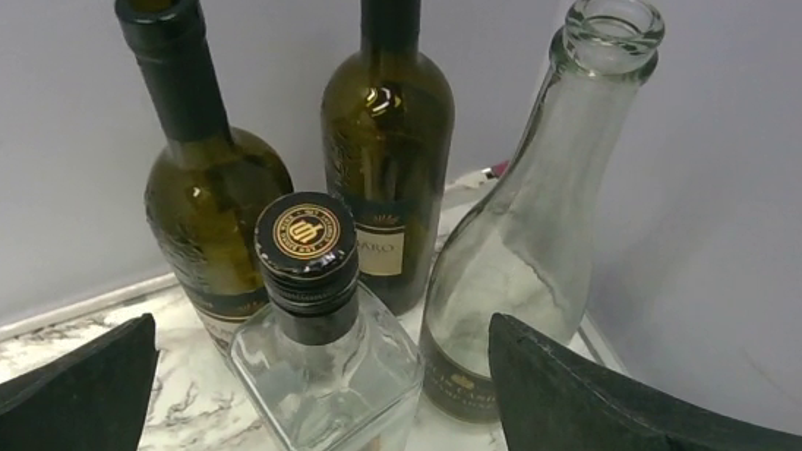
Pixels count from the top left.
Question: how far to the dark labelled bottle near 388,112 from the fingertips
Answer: 0.174 meters

